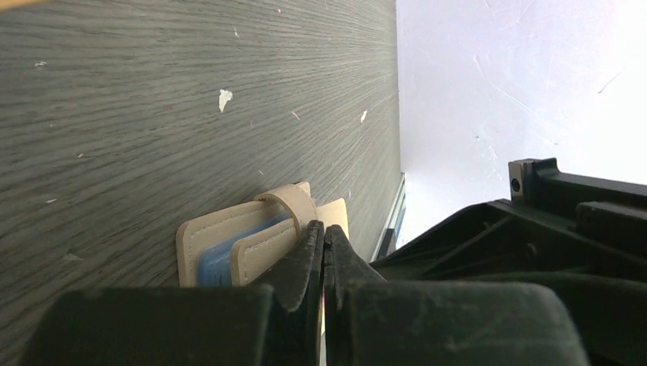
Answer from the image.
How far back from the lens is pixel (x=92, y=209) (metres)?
The distance between the lens and pixel (x=92, y=209) is 0.081 m.
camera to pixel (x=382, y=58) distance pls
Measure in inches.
The distance between the lens and pixel (x=382, y=58) is 18.0 in.
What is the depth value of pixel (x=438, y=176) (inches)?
From the lens, pixel (x=438, y=176) is about 26.1 in away.
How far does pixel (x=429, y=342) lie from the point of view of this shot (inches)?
Seen from the camera, pixel (x=429, y=342) lies at a depth of 1.2 in.
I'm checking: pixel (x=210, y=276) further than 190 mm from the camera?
No.
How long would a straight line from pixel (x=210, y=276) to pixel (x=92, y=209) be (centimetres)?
From pixel (x=210, y=276) to pixel (x=92, y=209) it is 4.2 cm.
